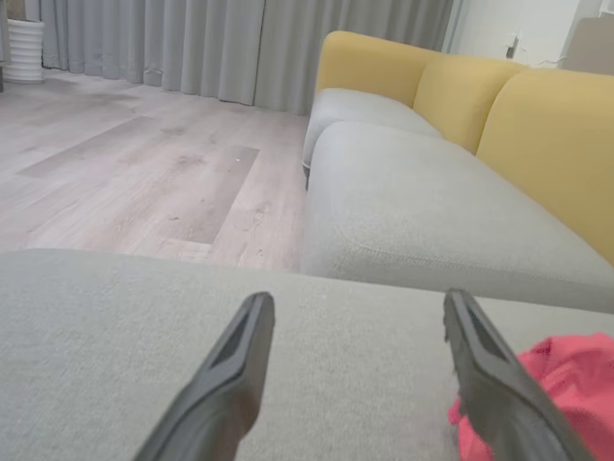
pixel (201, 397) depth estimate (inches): 2.9
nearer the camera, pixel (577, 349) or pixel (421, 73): pixel (577, 349)
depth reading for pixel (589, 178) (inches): 37.6
